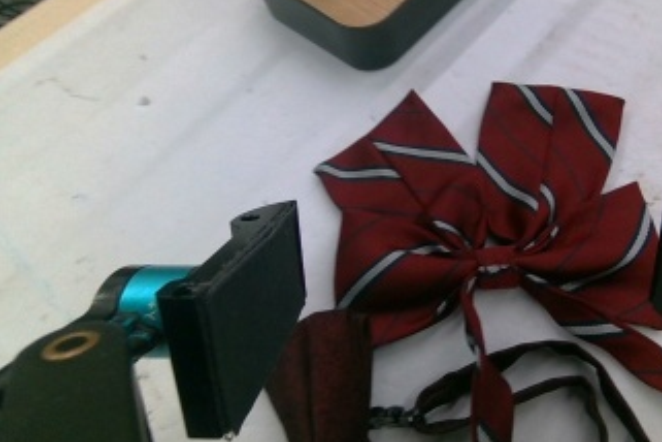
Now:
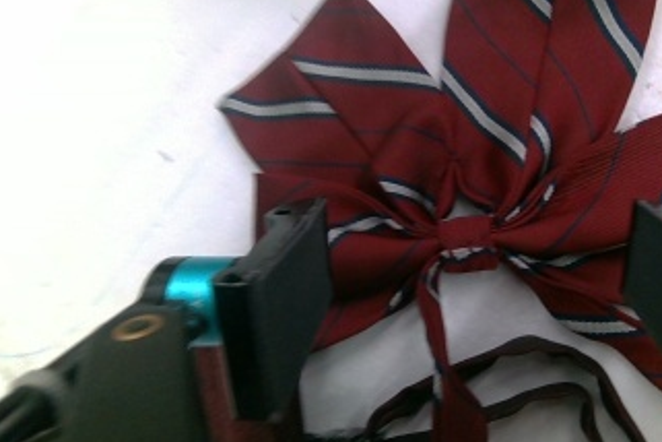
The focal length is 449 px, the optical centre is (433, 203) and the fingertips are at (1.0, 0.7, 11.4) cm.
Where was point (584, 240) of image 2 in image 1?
[582, 265]
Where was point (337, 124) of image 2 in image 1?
[401, 185]
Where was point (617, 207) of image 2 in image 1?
[604, 244]
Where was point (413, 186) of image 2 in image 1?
[457, 227]
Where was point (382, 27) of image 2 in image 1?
[436, 125]
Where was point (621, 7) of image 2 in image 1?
[599, 119]
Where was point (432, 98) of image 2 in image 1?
[470, 170]
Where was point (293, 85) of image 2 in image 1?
[371, 158]
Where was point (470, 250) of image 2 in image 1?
[499, 267]
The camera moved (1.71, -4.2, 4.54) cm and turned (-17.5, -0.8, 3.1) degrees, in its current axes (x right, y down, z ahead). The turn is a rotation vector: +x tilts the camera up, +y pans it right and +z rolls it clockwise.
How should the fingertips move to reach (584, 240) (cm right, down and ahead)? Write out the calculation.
Same point in image 1: (582, 265)
Lens distortion: small
Corrected for the turn = (582, 265) rotated by (17.5, 0.8, -3.1) degrees = (590, 118)
Parallax in y = 118 - 240 = -122 px
Pixels from centre = 118 - 203 = -85 px
Depth = (focal length * move down - pixels from centre * move ahead) / parallax = (449 * (-4.2) - (-85) * 4.54) / (-122) = (-1885.8 - (-385.9)) / (-122) = -1499.9 / (-122) = 12.3 cm
Right of the camera = (x - centre x) * depth / focal length = (584 - 433) * 12.3 / 449 = 4.1 cm
Down from the camera = (y - centre y) * depth / focal length = (240 - 203) * 12.3 / 449 = 1.0 cm
From the fingertips = (right, down, depth) - fingertips = (4.1, 1.0, 12.3) - (1.0, 0.7, 11.4) = (3.1, 0.3, 0.9) cm
If I closed now, would that point be between the fingertips? maybe
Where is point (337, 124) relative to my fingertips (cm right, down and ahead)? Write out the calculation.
Same point in image 1: (401, 185)
Lens distortion: small
Corrected for the turn = (401, 185) rotated by (17.5, 0.8, -3.1) degrees = (401, 43)
Parallax in y = 43 - 124 = -81 px
Pixels from centre = 43 - 203 = -160 px
Depth = (focal length * move down - pixels from centre * move ahead) / parallax = (449 * (-4.2) - (-160) * 4.54) / (-81) = (-1885.8 - (-726.4)) / (-81) = -1159.4 / (-81) = 14.3 cm
Right of the camera = (x - centre x) * depth / focal length = (337 - 433) * 14.3 / 449 = -3.1 cm
Down from the camera = (y - centre y) * depth / focal length = (124 - 203) * 14.3 / 449 = -2.5 cm
From the fingertips = (right, down, depth) - fingertips = (-3.1, -2.5, 14.3) - (1.0, 0.7, 11.4) = (-4.1, -3.2, 2.9) cm
If I closed now, would that point be between the fingertips? no
